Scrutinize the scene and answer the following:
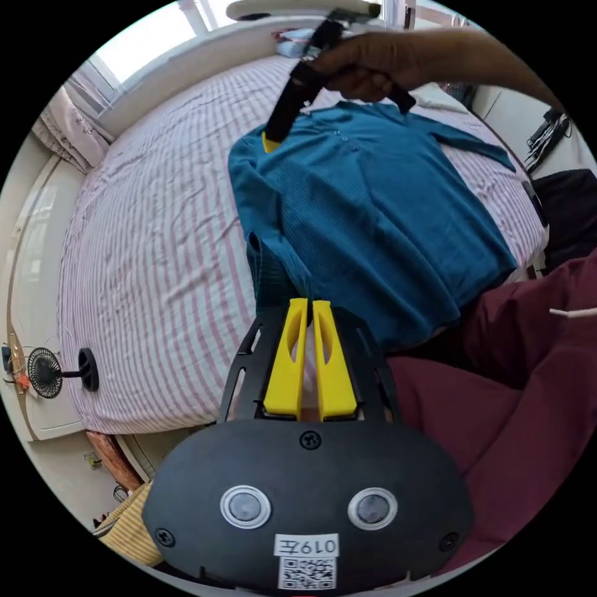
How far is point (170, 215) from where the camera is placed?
0.483m

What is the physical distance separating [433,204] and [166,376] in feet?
2.827

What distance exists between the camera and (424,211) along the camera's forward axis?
0.360 metres

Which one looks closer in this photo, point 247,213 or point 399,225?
point 399,225

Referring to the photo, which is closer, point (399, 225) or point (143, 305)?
point (399, 225)

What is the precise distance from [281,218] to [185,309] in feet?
1.102

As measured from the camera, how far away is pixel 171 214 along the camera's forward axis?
48.4 cm

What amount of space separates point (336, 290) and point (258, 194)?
0.973 ft

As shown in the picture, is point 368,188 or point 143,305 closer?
point 368,188

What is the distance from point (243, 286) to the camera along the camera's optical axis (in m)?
0.410

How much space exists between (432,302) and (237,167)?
589 mm

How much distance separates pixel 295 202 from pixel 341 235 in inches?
5.44

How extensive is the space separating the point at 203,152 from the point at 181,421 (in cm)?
96.0

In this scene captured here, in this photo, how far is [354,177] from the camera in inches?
14.96

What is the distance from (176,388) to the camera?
0.393 metres

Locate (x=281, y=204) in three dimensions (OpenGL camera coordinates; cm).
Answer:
(-4.1, 21.9, -38.9)

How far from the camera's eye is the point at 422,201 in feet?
1.192

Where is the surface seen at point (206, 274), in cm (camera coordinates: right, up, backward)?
(-23.6, 6.3, -43.2)

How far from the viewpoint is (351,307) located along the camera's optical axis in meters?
0.353

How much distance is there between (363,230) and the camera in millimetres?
360

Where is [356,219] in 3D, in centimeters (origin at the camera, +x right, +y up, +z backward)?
(12.6, 17.2, -36.2)
